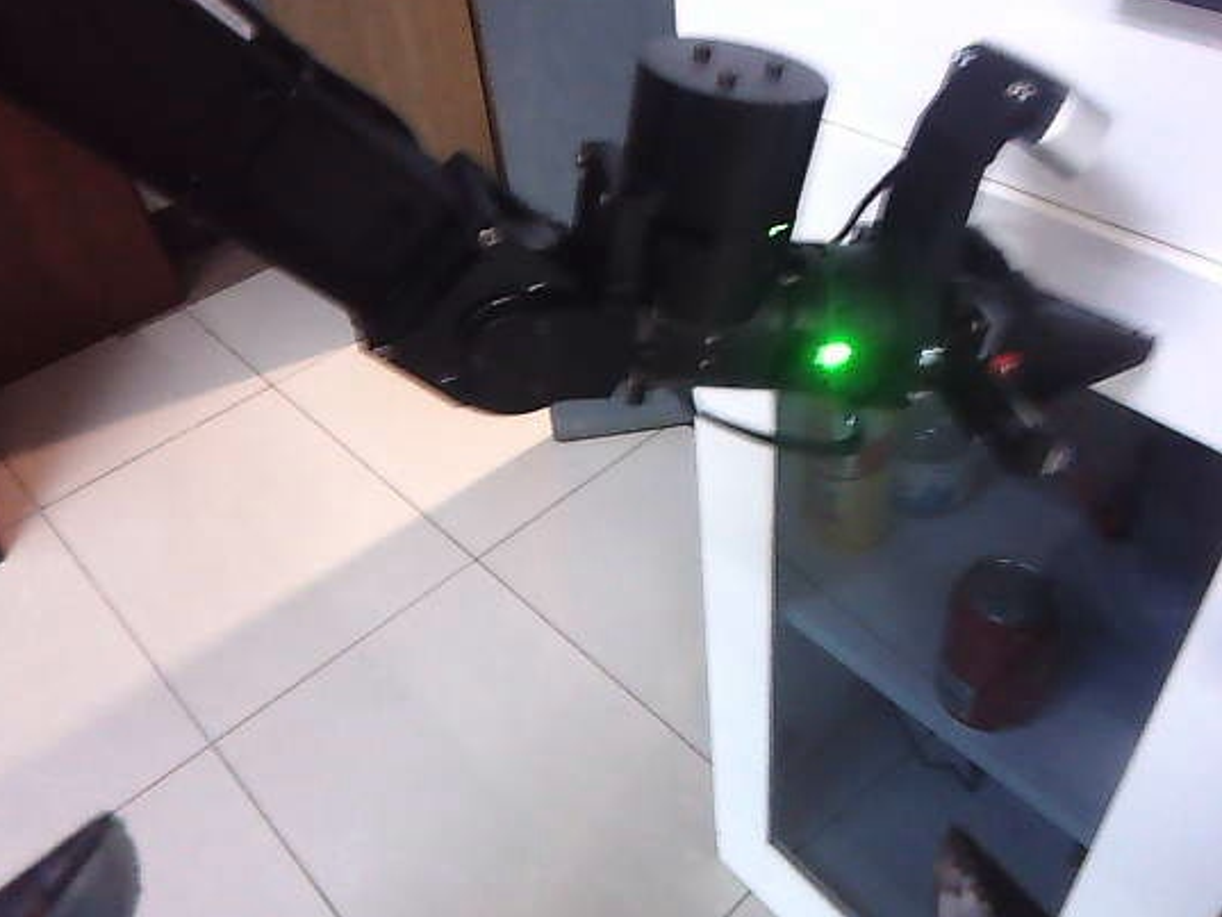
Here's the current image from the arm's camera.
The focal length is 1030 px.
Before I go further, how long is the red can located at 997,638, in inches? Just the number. 4.6
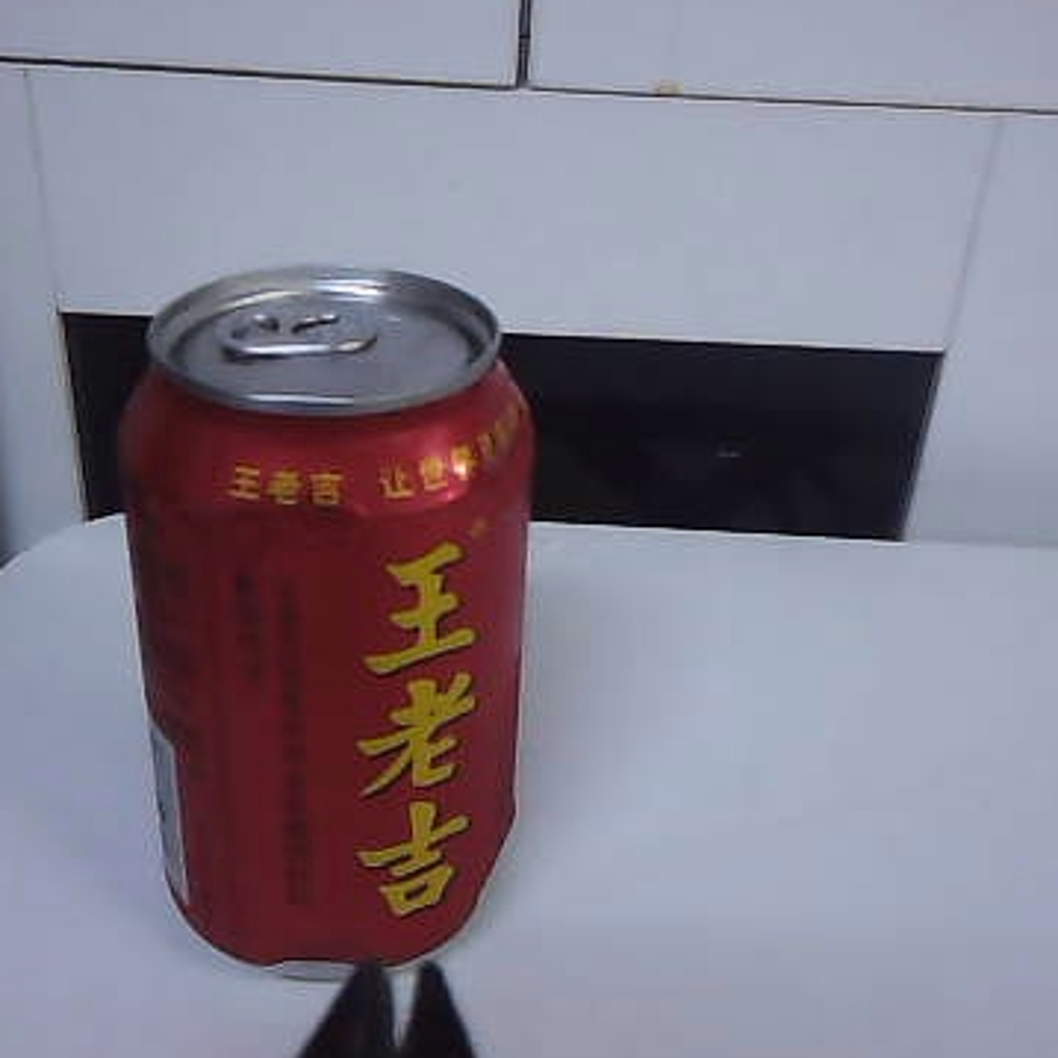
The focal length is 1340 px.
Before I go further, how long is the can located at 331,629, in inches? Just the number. 4.6
